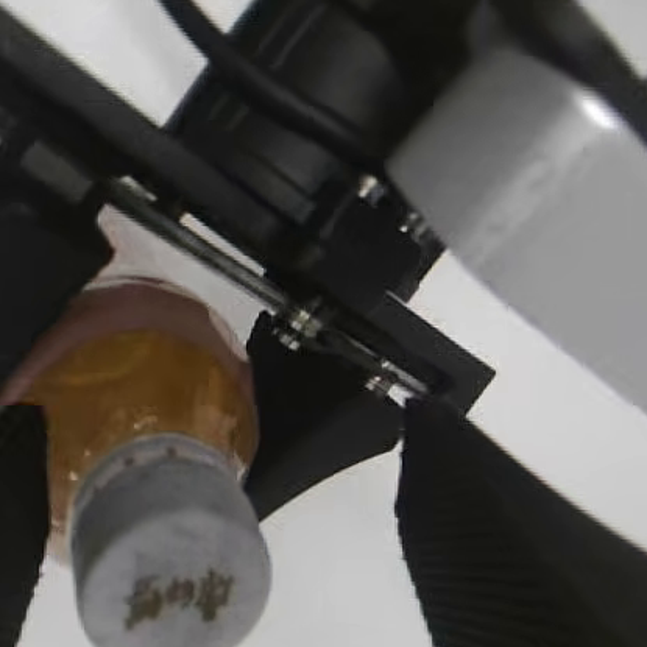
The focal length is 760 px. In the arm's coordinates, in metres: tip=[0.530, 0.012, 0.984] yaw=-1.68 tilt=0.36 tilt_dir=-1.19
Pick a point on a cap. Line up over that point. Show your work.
Cap: pixel (172, 558)
Where the gripper would land: (230, 462)
Error right in the image ~ -0.014 m
Error up in the image ~ -0.004 m
Image right, in the arm's axes = (cos(yaw), sin(yaw)) = (cos(-1.68), sin(-1.68)) = (-0.109, -0.994)
Image up, in the arm's axes = (-sin(yaw), cos(yaw)) = (0.994, -0.109)
Move = error right * image right + error up * image up = -0.014 * (-0.109, -0.994) + (-0.004) * (0.994, -0.109) = (-0.002, 0.014) m
Goal = tip + move = (0.530, 0.012) + (-0.002, 0.014) = (0.528, 0.026) m
Length of the move = sqrt((-0.002)**2 + 0.014**2) = 0.014 m
Lined up before moving (within 0.02 m)? 0.014 < 0.02, so yes
